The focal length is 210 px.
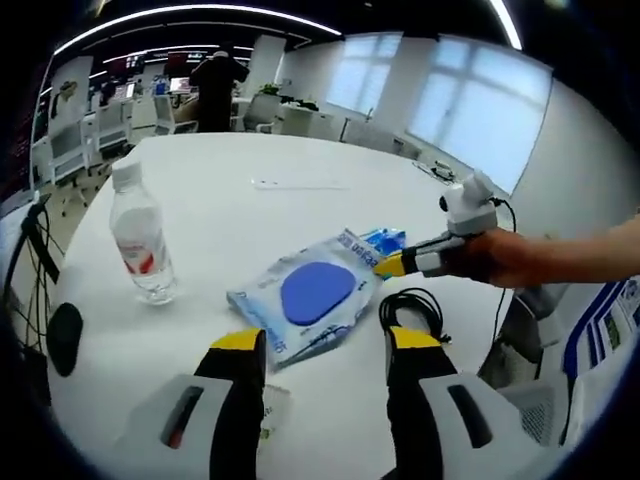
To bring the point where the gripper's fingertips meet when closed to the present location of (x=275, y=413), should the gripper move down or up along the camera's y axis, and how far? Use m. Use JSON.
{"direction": "down", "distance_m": 0.120}

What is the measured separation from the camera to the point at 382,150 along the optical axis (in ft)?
5.230

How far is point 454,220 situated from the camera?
0.707 feet

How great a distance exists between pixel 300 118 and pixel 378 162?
245.1 centimetres

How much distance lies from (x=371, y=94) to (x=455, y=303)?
3.616 metres

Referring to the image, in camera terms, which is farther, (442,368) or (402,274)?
(402,274)

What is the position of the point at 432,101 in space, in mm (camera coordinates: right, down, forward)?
(1401, -1807, 2098)

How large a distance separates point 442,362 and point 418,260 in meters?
0.181

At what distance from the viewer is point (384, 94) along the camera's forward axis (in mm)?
2676

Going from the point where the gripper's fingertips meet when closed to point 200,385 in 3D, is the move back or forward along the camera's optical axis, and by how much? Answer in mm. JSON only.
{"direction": "back", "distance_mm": 71}

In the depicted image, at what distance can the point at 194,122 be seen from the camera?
1.637 meters

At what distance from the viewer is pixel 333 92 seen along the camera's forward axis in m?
3.579

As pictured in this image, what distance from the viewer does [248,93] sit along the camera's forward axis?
4267 mm

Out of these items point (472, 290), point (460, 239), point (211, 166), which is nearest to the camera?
point (460, 239)

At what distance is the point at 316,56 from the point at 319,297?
585.7 cm

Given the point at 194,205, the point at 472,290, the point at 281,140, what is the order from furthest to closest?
the point at 281,140
the point at 472,290
the point at 194,205

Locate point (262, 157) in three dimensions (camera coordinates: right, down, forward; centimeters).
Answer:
(-21.4, -27.2, 65.2)

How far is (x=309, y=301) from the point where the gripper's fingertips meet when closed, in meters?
0.125

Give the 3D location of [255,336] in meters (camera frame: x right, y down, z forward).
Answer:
(-0.036, 0.050, 0.096)

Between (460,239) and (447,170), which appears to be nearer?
(460,239)

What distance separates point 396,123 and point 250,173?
112.62 inches

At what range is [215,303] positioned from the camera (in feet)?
0.741

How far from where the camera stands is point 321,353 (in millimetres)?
218

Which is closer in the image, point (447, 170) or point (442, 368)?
point (442, 368)

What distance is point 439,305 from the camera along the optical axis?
303mm

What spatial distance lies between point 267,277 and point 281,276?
0.060 feet

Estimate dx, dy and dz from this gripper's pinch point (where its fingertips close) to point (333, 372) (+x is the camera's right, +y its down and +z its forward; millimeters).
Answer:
(11, 99, 78)
